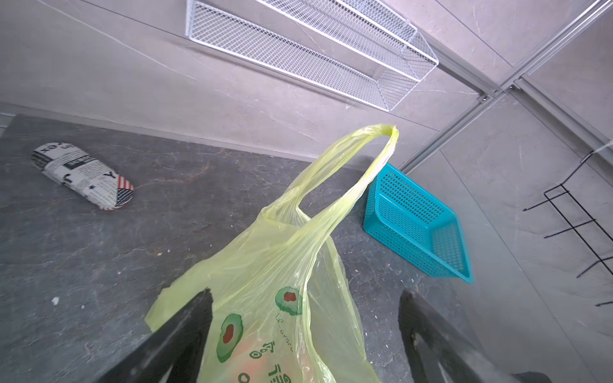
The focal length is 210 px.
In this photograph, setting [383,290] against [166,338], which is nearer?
[166,338]

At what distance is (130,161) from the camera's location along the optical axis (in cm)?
46.0

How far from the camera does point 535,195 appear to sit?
61.0cm

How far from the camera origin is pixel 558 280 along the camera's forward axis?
1.836 feet

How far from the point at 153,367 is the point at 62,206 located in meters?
0.484

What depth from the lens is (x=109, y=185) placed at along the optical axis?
0.385m

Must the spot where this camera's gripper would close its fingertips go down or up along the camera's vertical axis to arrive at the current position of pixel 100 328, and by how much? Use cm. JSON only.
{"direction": "down", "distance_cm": 14.7}

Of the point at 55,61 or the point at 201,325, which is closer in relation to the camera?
the point at 201,325

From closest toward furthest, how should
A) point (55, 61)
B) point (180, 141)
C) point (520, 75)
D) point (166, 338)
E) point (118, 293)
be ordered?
point (166, 338), point (118, 293), point (55, 61), point (180, 141), point (520, 75)

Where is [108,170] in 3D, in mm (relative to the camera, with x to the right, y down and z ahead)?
(-371, -23, 402)

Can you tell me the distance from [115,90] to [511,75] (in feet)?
3.446

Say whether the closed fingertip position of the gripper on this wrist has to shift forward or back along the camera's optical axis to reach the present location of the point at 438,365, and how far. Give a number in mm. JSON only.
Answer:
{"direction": "back", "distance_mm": 28}

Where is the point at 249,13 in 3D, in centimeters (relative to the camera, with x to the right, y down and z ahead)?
(-10.5, -29.9, 40.3)

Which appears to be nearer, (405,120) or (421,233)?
(405,120)

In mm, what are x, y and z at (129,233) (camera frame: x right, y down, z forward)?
(-320, 85, 389)

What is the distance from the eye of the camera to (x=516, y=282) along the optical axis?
0.630 metres

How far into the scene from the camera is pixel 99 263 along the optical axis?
1.144 ft

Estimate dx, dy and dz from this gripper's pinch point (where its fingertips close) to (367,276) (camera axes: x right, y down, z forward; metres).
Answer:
(0.165, 0.184, 0.482)

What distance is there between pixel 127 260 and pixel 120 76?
339 mm

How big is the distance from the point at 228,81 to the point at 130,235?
0.352 metres

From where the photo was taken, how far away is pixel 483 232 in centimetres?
70.9

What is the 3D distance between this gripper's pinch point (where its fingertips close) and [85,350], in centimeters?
39.9

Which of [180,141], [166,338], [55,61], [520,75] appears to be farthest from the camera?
[520,75]

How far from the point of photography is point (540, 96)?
60.4 cm

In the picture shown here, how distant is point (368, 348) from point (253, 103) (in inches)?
23.70

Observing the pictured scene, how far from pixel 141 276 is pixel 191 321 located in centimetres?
38.6

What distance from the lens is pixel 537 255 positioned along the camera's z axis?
59.8cm
